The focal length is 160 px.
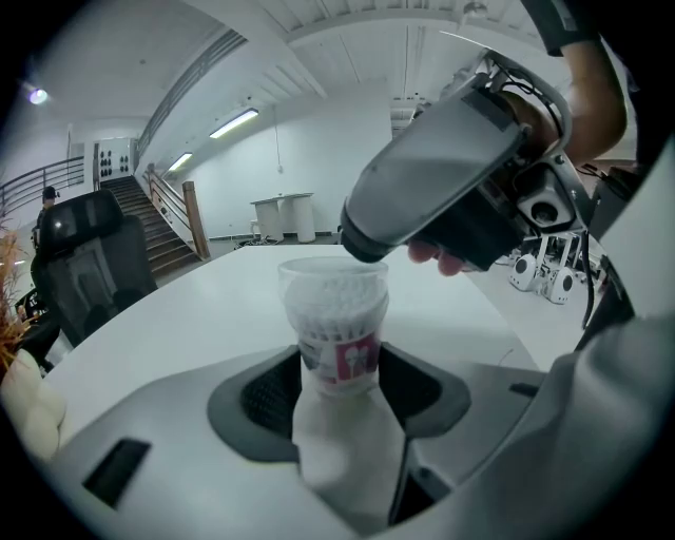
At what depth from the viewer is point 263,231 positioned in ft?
8.043

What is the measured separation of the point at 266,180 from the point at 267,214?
33.31 inches

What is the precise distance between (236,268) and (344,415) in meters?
0.349

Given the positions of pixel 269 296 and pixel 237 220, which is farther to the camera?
pixel 237 220

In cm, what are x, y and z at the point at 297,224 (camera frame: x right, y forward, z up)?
(-61.1, 232.5, 67.9)

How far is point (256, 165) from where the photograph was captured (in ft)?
8.266

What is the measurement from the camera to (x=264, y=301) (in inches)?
8.17

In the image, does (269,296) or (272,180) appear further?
(272,180)

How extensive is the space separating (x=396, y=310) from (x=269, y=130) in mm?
3480

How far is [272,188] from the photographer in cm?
265.2

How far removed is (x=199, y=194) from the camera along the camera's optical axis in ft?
10.329

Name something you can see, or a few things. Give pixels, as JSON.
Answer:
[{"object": "swab container", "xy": [333, 300]}]

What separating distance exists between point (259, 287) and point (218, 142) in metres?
4.390

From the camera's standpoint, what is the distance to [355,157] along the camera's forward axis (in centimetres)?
212.0

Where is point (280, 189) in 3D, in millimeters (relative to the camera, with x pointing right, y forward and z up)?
(-1059, 2625, 1448)

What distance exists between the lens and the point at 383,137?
189.6cm

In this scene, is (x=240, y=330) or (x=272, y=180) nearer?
(x=240, y=330)

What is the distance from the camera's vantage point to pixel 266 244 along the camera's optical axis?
221.7 centimetres
